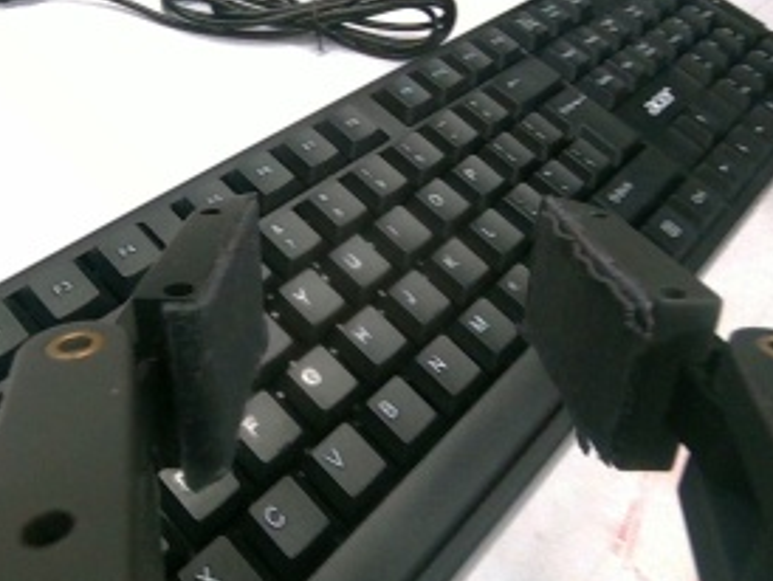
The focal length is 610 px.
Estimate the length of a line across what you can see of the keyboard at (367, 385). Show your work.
Real size ≈ 13.1 cm
Opposite edges: (241, 154), (462, 560)
Size in pixels = √((462 − 241)² + (560 − 154)²) = 462 px
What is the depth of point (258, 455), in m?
0.139
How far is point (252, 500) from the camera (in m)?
0.138
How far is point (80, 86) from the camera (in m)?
0.221
